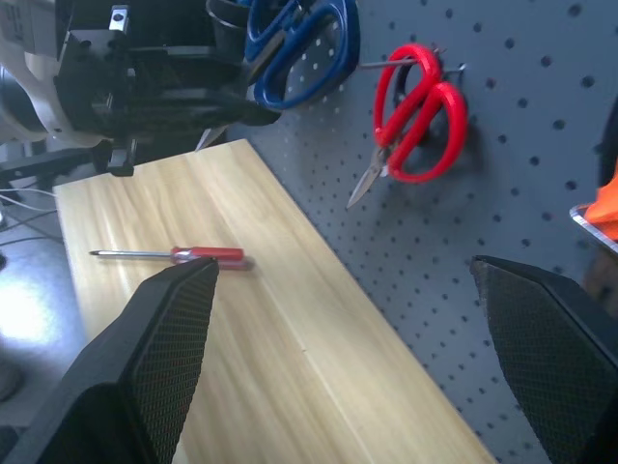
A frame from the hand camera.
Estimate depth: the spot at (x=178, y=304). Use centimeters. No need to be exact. 8
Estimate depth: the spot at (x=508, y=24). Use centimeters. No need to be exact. 21
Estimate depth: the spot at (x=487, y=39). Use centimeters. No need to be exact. 22
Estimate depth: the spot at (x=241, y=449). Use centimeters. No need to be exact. 33
